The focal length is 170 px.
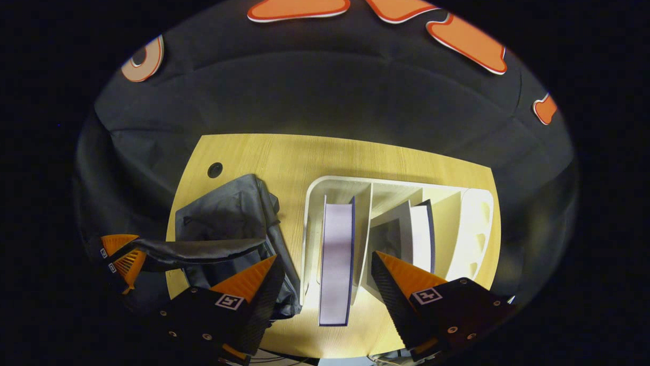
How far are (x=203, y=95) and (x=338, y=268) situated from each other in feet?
1.364

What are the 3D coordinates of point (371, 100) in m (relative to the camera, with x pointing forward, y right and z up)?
(0.284, 0.091, 0.182)

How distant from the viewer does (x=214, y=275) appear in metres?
0.279

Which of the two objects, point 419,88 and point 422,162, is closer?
point 419,88

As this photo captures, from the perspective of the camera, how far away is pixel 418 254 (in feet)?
0.457

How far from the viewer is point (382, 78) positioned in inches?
8.61

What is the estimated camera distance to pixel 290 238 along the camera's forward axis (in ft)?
1.181

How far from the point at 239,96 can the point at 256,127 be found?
133mm

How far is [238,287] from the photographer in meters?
0.080

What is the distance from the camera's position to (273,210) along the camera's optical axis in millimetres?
364

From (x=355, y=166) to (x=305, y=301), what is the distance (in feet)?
1.343

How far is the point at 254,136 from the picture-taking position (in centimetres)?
46.7

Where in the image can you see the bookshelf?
(473, 227)

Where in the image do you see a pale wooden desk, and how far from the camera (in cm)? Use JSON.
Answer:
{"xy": [298, 159], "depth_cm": 44.6}

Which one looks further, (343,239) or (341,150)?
(341,150)

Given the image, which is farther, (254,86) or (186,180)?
(186,180)

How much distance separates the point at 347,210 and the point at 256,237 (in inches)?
9.36

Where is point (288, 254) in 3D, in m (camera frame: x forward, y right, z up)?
(0.336, -0.080, -0.176)

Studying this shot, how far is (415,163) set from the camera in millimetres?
461
